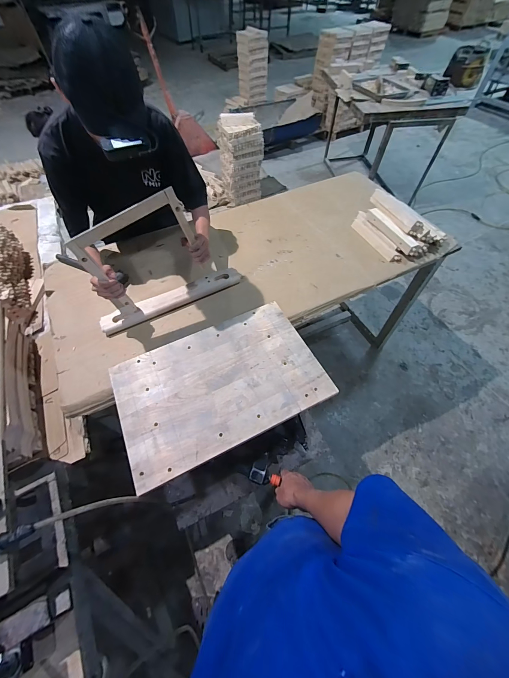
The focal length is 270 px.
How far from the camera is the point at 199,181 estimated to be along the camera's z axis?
954 millimetres

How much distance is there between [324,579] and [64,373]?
0.85 metres

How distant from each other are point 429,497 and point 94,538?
1522 mm

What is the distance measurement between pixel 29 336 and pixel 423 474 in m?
1.81

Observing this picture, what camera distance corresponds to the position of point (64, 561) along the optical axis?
22.88 inches

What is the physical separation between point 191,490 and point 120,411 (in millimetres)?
294

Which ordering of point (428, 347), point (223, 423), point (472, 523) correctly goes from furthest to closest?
point (428, 347), point (472, 523), point (223, 423)

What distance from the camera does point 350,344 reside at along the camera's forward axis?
180.0 cm

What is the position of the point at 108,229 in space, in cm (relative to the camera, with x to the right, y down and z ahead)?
(-36.6, -27.6, 66.8)

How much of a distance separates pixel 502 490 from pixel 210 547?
1.36 metres

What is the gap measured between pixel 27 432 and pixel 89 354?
0.25 metres

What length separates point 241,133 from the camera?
1.97 metres

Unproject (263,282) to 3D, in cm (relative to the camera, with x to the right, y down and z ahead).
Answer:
(3.1, -21.3, 100.8)

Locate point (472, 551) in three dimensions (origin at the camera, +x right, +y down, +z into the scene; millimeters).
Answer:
(932, 909, 1244)

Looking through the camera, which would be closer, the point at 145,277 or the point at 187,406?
the point at 187,406

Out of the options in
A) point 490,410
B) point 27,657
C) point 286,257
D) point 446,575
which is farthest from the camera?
point 490,410

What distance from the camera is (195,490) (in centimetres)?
77.3

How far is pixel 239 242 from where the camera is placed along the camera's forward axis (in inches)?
43.96

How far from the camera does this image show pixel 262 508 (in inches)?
51.59

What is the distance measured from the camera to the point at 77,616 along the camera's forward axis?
1.758 ft

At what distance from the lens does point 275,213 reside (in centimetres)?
123.6

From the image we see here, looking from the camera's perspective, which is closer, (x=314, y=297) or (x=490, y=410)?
(x=314, y=297)

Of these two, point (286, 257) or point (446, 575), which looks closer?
point (446, 575)
